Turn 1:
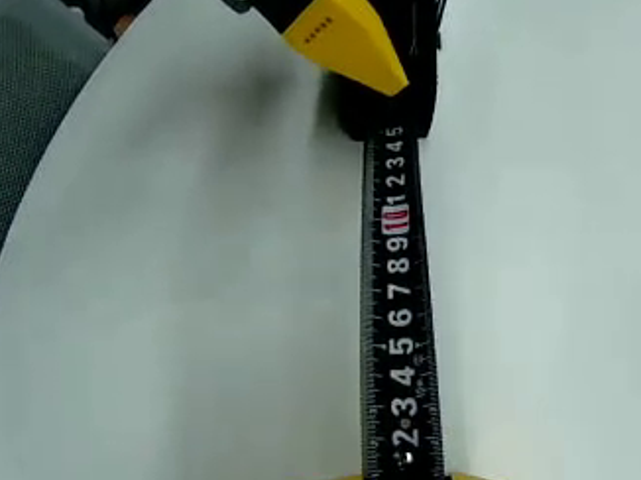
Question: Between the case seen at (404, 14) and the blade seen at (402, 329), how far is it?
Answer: From the blade seen at (402, 329) to the case seen at (404, 14) it is 0.118 metres.

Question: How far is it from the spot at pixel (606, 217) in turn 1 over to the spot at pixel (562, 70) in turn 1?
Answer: The 3D distance between the spot at pixel (606, 217) in turn 1 and the spot at pixel (562, 70) in turn 1 comes to 0.107 metres.

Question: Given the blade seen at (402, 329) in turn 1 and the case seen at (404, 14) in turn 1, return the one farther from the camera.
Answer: Depth comparison of the blade seen at (402, 329) in turn 1 and the case seen at (404, 14) in turn 1: the farther is the case.

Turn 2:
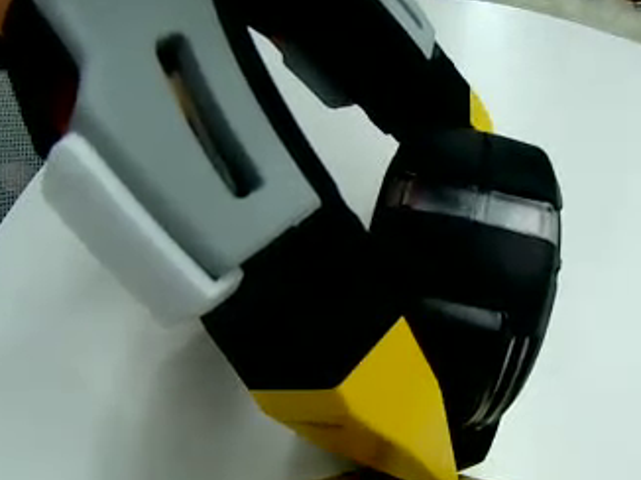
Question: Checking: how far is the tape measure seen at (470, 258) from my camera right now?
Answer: From the lens, the tape measure seen at (470, 258) is about 0.079 metres away.

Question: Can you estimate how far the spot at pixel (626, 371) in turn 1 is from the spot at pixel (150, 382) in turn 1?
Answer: The actual distance between the spot at pixel (150, 382) in turn 1 and the spot at pixel (626, 371) in turn 1 is close to 0.188 metres.

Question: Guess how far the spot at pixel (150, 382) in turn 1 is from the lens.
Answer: The z-distance from the camera to the spot at pixel (150, 382) in turn 1 is 0.160 metres.

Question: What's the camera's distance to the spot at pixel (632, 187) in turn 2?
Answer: Measured from the camera, the spot at pixel (632, 187) in turn 2 is 0.197 metres away.

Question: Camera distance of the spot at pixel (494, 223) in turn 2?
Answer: The camera is separated from the spot at pixel (494, 223) in turn 2 by 0.079 metres.

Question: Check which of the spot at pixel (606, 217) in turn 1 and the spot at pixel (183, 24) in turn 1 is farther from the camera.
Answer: Of the spot at pixel (606, 217) in turn 1 and the spot at pixel (183, 24) in turn 1, the camera is farther from the spot at pixel (183, 24) in turn 1.

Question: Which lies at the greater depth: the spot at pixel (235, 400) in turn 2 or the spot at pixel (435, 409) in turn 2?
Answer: Depth comparison of the spot at pixel (235, 400) in turn 2 and the spot at pixel (435, 409) in turn 2: the farther is the spot at pixel (235, 400) in turn 2.

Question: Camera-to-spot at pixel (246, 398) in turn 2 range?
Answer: The camera depth at the spot at pixel (246, 398) in turn 2 is 0.143 metres.

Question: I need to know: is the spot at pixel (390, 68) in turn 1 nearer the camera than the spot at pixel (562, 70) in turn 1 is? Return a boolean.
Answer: true

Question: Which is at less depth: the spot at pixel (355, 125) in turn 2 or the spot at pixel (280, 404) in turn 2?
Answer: Of the spot at pixel (355, 125) in turn 2 and the spot at pixel (280, 404) in turn 2, the one in front from the camera's view is the spot at pixel (280, 404) in turn 2.

